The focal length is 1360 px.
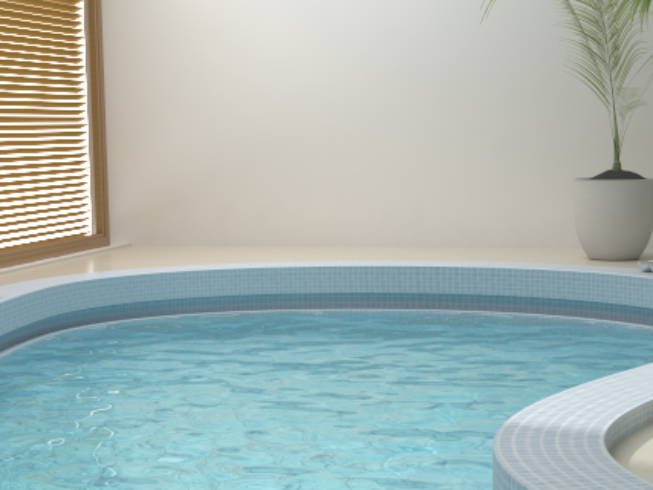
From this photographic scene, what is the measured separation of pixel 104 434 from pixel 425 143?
6.86 meters

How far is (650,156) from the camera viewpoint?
11.9 m

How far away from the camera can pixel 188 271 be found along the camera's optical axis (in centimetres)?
1000

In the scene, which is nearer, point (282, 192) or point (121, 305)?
point (121, 305)

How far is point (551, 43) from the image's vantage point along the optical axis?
475 inches

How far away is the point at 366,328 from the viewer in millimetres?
9260

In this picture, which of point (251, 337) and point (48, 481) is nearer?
point (48, 481)

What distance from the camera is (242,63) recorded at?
12.8m

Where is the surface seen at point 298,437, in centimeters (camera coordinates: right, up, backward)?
(-12, -85, -599)

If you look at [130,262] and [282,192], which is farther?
[282,192]

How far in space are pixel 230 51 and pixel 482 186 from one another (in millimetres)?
2678

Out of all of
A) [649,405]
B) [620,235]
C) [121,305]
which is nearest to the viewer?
[649,405]

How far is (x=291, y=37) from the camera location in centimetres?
1265

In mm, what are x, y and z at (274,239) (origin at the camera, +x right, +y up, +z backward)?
(-496, 48, -12857)

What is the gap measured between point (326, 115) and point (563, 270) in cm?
369

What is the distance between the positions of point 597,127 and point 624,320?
119 inches

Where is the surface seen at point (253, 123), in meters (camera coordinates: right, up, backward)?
(-0.70, 1.14, -12.81)

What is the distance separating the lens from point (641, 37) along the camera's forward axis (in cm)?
1188

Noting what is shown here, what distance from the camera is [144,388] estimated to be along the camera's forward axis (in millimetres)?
7171

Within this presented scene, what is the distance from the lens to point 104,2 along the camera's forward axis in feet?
43.0

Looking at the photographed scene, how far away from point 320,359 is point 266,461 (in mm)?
2519

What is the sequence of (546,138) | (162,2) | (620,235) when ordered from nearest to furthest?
(620,235)
(546,138)
(162,2)

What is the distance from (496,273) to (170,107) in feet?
14.4
